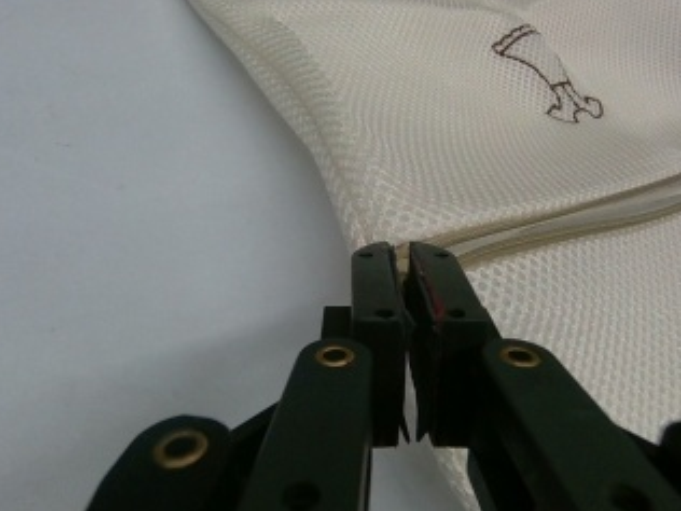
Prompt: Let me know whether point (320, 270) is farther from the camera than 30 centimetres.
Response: No.

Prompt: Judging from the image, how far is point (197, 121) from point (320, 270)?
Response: 9 centimetres.

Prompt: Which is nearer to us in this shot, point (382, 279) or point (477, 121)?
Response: Point (382, 279).

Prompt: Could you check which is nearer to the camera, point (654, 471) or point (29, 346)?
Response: Point (654, 471).

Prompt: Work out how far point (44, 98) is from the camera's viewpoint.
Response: 20 centimetres.

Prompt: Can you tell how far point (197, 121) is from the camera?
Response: 21 centimetres.

